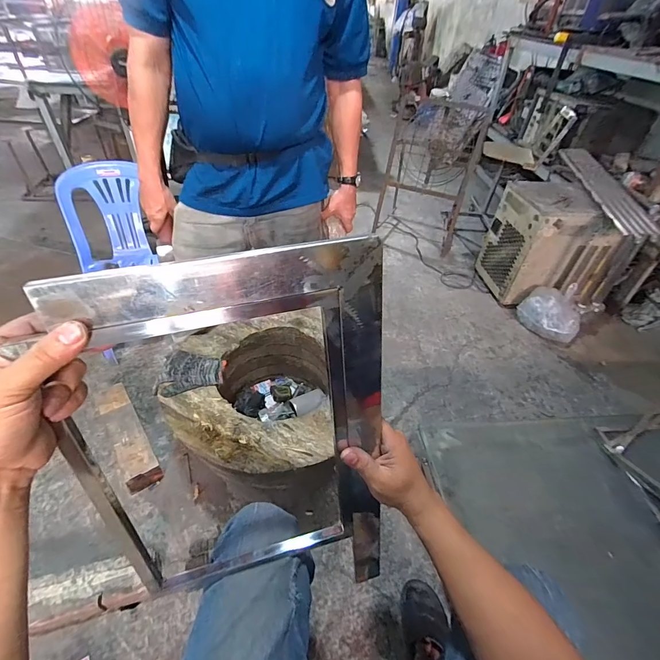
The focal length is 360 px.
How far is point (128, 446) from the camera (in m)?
1.09
